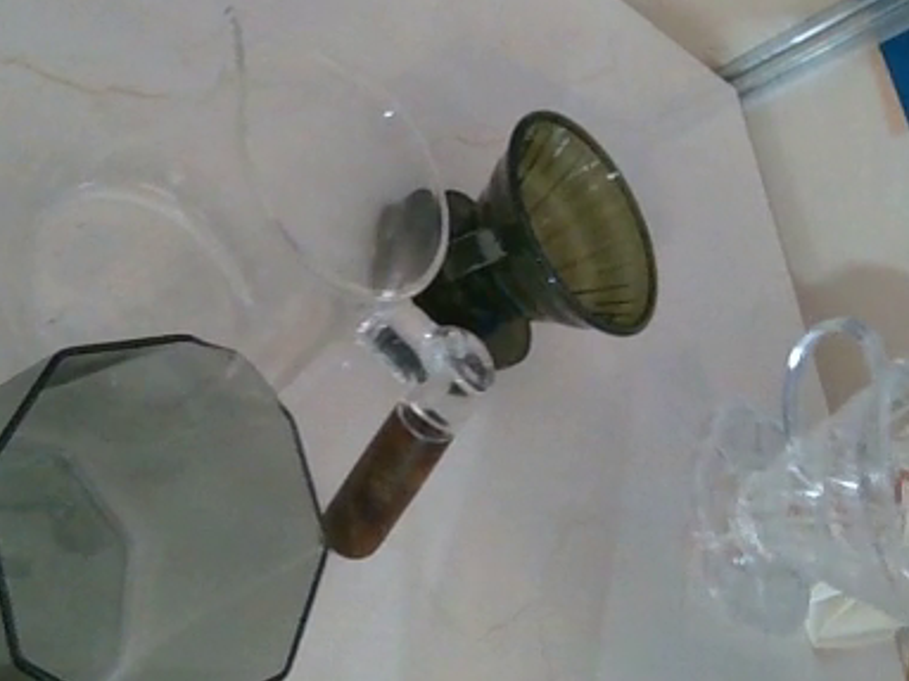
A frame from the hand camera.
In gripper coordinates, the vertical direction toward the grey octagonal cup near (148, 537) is down.
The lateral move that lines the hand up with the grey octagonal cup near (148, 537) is 0.09 m left.
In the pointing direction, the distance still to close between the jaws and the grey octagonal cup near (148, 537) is 0.16 m.
